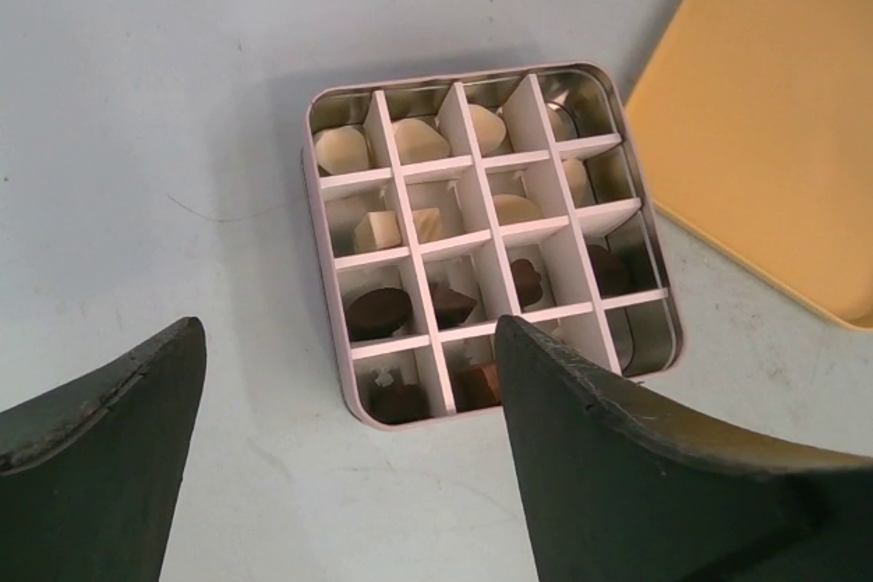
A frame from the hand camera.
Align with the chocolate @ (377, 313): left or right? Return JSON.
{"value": "right"}

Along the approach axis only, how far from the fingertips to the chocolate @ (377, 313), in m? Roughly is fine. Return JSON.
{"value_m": 0.10}

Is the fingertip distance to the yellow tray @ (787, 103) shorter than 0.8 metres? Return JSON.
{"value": true}

